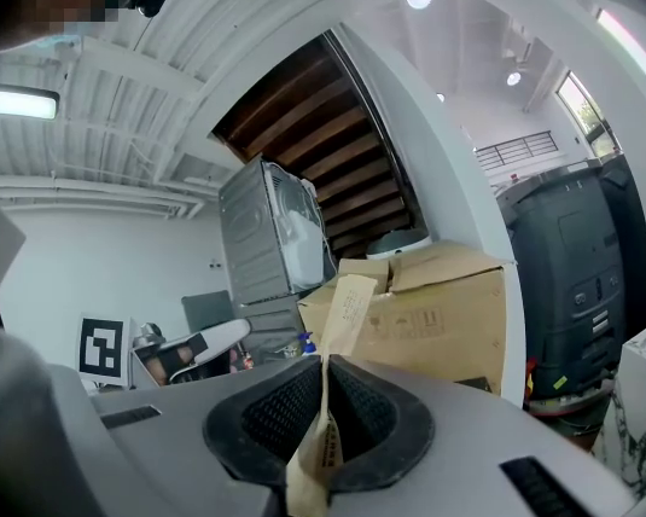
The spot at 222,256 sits 97.8 in from the camera.
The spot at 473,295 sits 11.1 in from the camera.
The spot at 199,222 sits 90.9 in from the camera.
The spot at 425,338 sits 13.3 in from the camera.
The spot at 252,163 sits 38.5 in from the camera.
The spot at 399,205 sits 76.5 in from the camera.
